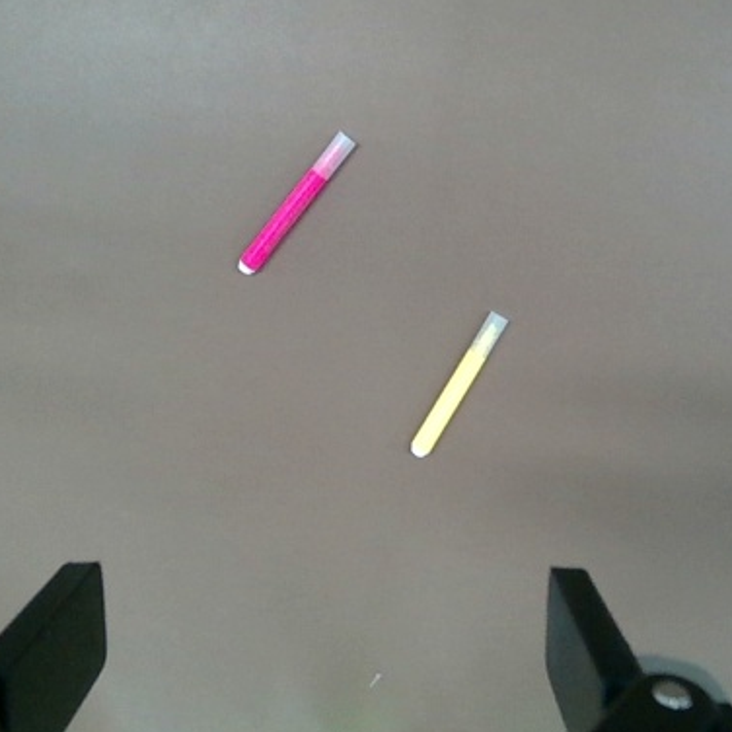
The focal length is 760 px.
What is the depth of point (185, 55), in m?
0.570
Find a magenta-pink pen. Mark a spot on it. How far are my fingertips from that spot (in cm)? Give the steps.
Where the fingertips would meet: pixel (334, 584), depth ≈ 16.4 cm
Magenta-pink pen: pixel (337, 150), depth ≈ 57.4 cm
Ahead = object depth − fingertip depth = 57.4 − 16.4 = 41.0 cm
Right of the fingertips ≈ -2.5 cm
Down from the fingertips ≈ -18.1 cm
Distance = √(ahead² + right² + down²) = √(41.0² + (-2.5)² + (-18.1)²) = 44.9 cm
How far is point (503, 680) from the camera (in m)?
0.656
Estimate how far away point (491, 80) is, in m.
0.557
